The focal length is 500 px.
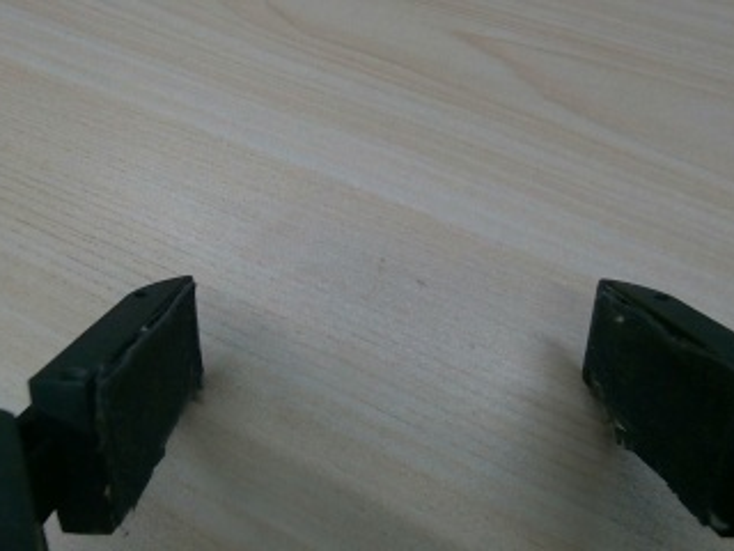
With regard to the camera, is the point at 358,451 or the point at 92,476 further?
the point at 358,451

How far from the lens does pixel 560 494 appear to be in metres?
0.097

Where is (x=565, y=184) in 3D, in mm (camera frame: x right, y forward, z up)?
(52, 132, 24)

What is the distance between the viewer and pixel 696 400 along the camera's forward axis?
0.067 metres

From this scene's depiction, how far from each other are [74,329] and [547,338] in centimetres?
10.5

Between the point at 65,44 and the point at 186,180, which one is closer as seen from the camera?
the point at 186,180

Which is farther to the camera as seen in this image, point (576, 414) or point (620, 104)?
point (620, 104)

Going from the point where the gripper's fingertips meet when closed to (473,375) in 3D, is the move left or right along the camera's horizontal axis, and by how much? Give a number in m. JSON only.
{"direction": "right", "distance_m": 0.018}

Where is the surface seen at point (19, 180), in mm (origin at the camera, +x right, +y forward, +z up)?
(-91, 126, 25)

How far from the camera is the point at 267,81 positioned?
0.147 m

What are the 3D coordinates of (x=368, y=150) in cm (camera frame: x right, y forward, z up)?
(0.0, 13.5, 3.4)

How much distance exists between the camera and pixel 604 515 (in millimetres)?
95

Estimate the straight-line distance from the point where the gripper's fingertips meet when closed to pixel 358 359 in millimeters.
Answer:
14

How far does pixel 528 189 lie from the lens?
13.1 cm

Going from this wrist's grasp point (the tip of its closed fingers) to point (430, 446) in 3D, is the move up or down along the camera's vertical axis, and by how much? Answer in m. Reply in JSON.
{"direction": "down", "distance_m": 0.028}

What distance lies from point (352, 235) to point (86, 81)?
0.095m

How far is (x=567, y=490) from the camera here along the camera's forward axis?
0.318ft

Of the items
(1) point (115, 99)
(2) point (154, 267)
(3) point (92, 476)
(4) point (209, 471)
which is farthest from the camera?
(1) point (115, 99)

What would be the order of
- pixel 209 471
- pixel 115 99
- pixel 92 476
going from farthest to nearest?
pixel 115 99 → pixel 209 471 → pixel 92 476

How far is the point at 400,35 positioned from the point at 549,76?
48 mm

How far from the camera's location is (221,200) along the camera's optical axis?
0.125m

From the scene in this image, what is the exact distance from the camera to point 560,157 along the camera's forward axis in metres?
0.136

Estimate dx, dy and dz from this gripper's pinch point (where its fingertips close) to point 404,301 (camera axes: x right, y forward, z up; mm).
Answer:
(4, 2, 0)

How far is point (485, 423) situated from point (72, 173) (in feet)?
0.391

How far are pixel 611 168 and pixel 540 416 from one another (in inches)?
2.84

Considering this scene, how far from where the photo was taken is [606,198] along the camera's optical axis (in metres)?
0.130

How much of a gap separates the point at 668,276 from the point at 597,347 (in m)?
0.047
